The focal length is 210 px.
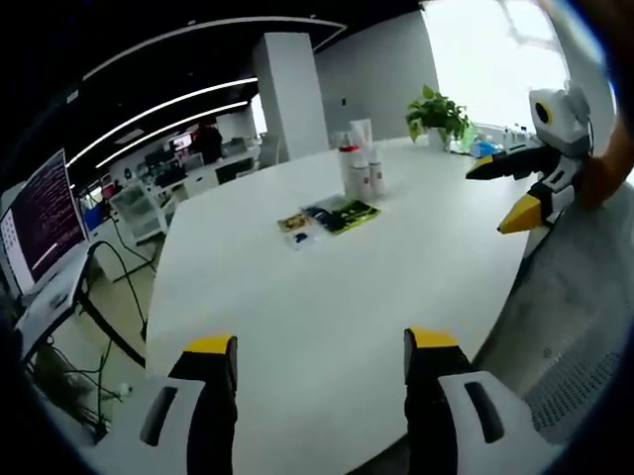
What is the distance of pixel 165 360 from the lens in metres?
0.178

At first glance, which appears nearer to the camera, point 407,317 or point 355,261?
point 407,317

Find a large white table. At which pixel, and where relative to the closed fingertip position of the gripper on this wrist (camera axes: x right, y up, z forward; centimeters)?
(327,288), offset (1.1, -1.5, 13.8)

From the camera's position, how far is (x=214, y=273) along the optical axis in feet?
1.084

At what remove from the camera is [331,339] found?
0.646 feet

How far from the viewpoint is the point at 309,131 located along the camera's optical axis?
2827 mm

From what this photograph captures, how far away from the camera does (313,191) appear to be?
59.4 cm

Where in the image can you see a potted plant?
(437,115)

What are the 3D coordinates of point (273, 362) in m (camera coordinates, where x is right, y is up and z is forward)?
(-0.047, -0.126, 0.181)

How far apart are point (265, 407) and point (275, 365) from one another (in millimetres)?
47

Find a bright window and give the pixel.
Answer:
(486,49)

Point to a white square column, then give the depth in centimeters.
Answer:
(290, 94), 246.8 centimeters

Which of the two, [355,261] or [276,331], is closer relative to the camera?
[276,331]

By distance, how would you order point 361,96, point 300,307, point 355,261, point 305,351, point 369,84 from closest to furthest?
1. point 305,351
2. point 300,307
3. point 355,261
4. point 369,84
5. point 361,96

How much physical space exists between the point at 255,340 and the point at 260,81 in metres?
3.615

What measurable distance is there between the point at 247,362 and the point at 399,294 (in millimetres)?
189

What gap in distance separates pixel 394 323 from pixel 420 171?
58.9 cm

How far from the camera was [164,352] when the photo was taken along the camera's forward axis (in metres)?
0.189

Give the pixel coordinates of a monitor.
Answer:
(41, 213)

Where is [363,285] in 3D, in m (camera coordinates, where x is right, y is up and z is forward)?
(0.053, -0.061, 0.256)

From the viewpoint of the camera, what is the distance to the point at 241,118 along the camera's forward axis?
4.771m

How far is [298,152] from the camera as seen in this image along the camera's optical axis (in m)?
2.881
